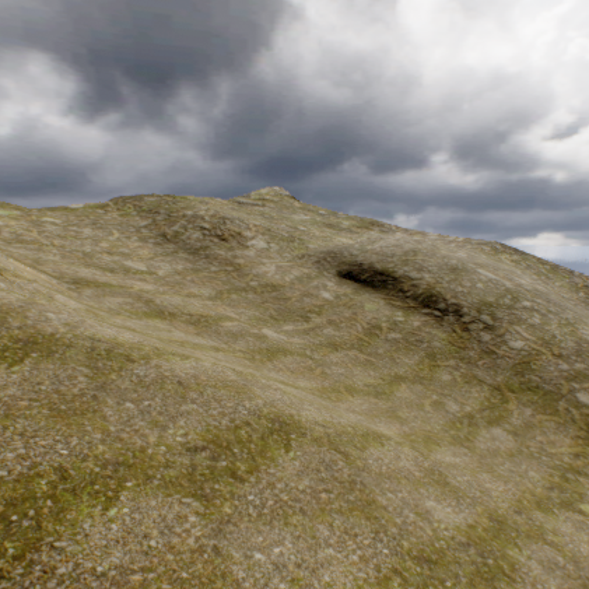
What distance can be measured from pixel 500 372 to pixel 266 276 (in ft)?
42.3

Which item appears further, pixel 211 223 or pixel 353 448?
pixel 211 223

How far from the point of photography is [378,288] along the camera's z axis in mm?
24911

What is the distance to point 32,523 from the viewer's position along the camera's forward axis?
4.55 metres

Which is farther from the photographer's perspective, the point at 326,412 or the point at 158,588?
the point at 326,412

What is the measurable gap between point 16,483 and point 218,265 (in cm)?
2092

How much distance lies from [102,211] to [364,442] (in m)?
30.2

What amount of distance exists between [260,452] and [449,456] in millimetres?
6611

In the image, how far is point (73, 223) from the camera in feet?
93.1

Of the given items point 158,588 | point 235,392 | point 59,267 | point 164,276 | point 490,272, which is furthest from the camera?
point 490,272

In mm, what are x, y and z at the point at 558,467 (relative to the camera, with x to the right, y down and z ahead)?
(7980, 5266, 13035)

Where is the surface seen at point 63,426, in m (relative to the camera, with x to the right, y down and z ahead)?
(-3.18, 1.83, 6.02)

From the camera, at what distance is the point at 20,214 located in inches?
1056

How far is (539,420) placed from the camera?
15.5 meters

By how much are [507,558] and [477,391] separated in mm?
10311

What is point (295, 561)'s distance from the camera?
5.21m

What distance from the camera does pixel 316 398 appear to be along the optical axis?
12.0m

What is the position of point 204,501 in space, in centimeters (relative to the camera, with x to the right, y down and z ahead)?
(-118, 273, 564)

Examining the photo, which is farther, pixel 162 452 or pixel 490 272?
pixel 490 272

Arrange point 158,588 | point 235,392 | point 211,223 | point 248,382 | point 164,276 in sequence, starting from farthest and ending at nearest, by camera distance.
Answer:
point 211,223 > point 164,276 > point 248,382 > point 235,392 > point 158,588

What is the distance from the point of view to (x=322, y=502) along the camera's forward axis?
6442mm

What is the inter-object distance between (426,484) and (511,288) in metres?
19.7

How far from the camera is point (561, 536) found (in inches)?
359
